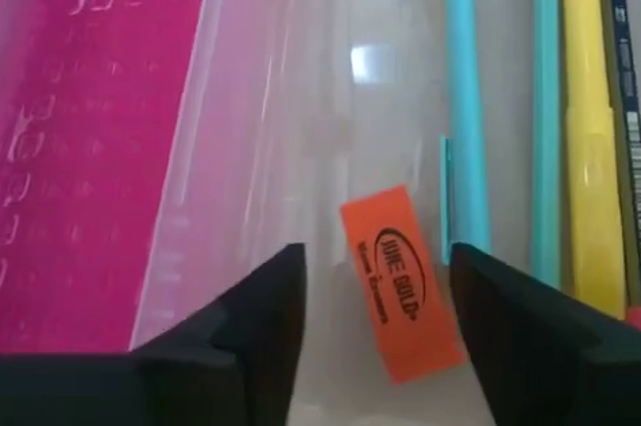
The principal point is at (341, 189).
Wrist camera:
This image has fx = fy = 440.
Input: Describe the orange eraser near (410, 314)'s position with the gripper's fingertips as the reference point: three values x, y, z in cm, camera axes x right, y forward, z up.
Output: [0.8, 0.2, -1.3]
